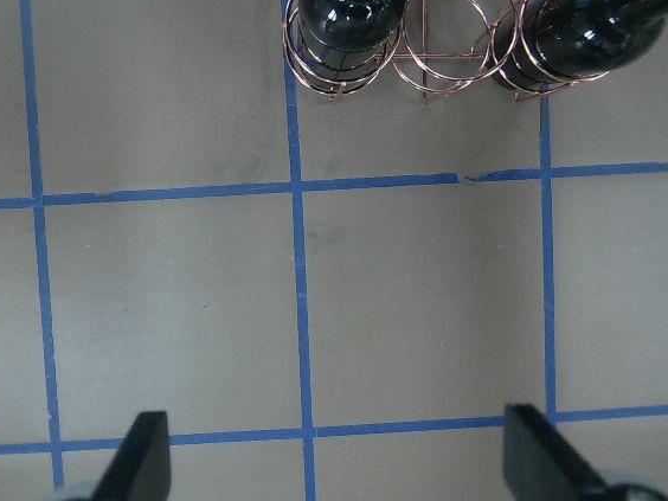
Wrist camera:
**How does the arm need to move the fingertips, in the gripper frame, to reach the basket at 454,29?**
Right: 13.9 cm, up: 20.1 cm, forward: 37.2 cm.

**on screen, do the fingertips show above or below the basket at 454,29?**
Below.

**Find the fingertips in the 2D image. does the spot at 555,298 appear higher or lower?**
Higher.

